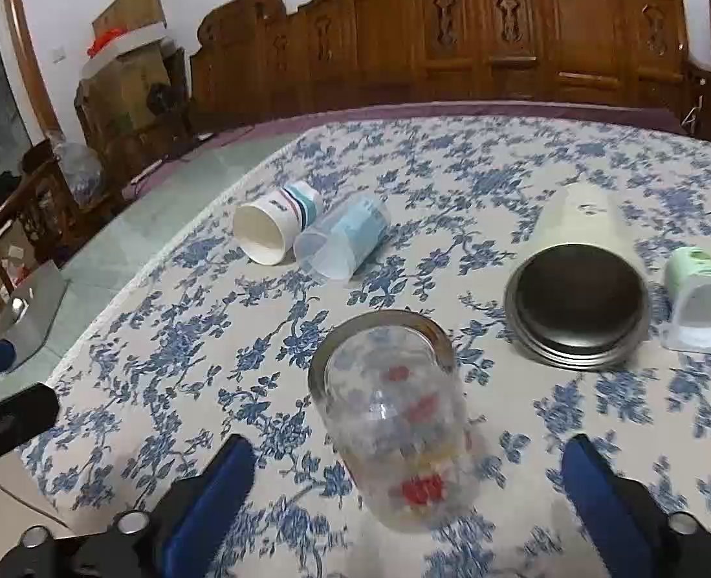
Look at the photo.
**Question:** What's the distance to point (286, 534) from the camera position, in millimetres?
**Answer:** 189

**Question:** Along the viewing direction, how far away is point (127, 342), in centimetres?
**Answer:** 38

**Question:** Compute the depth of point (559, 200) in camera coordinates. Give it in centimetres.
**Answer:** 26

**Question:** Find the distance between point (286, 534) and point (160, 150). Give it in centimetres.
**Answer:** 193

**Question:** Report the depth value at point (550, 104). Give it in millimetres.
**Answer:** 1037

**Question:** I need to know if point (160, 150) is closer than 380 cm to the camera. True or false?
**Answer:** true

